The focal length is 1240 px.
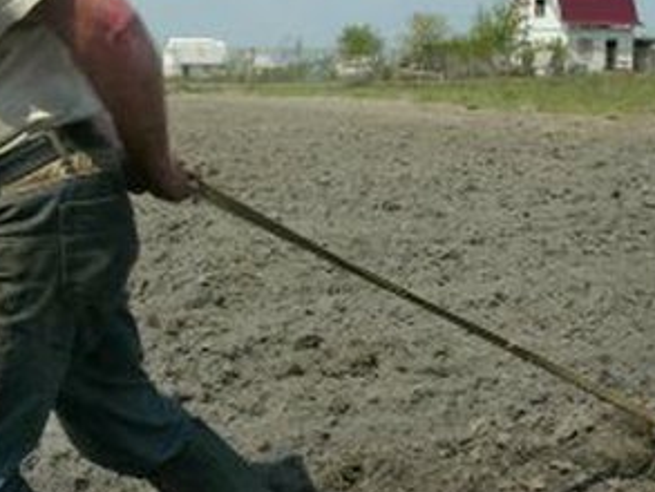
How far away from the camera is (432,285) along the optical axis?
6.42 m

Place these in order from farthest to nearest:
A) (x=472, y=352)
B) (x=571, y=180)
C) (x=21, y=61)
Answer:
(x=571, y=180) → (x=472, y=352) → (x=21, y=61)

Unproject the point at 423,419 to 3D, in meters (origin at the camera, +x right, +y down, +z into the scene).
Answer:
(0.34, 0.62, 4.46)

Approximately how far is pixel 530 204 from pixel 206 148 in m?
6.52

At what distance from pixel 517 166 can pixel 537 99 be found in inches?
555

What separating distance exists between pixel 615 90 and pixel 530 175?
60.3ft

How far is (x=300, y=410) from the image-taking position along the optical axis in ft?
14.9

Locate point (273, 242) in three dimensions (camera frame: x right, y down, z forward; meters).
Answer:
(-0.33, -0.02, 7.50)

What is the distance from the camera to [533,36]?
80.4 meters

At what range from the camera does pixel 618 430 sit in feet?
14.3

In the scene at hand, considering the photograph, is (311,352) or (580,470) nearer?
(580,470)

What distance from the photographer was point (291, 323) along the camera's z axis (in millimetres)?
5688

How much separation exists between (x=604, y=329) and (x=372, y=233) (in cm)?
243

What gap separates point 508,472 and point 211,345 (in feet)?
5.61

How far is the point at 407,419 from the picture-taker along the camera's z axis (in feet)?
14.6

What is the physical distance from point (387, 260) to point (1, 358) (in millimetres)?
4583

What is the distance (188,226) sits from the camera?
820 cm

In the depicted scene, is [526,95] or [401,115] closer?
[401,115]

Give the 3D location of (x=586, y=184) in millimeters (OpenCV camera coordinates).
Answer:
(2099, -502, 10215)

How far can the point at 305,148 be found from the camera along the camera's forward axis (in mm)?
14395

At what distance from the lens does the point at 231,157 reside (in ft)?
43.8

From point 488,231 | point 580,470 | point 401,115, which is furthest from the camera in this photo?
point 401,115
